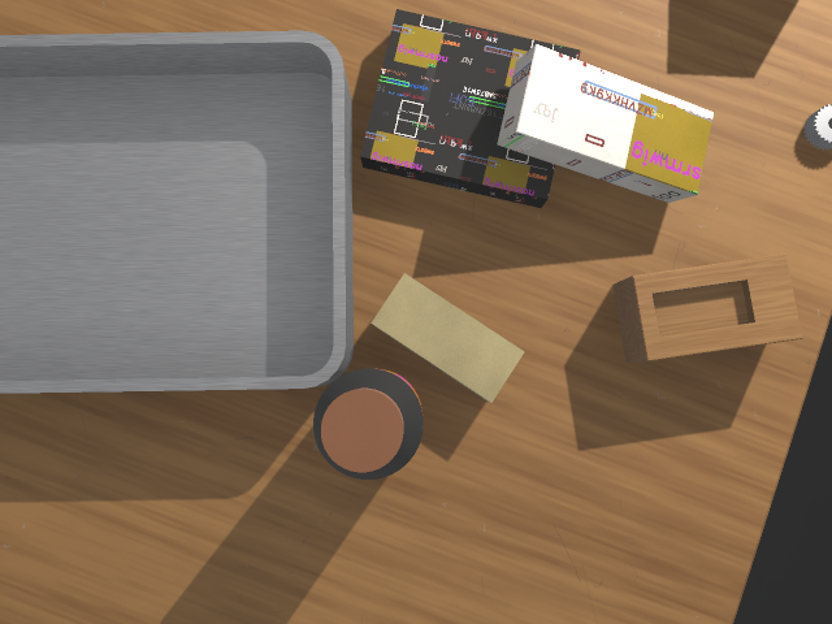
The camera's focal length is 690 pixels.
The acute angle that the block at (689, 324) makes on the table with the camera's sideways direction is 8°.
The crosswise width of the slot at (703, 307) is 2 centimeters.
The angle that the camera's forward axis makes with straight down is 5°.
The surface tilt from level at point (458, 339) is 0°.
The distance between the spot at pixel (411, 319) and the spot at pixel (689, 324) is 14 centimeters.
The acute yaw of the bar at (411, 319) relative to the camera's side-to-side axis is 33°.
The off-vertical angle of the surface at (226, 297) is 90°.
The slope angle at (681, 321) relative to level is 0°.
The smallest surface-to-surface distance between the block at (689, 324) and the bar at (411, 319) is 6 centimeters.
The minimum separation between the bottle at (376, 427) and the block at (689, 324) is 11 centimeters.
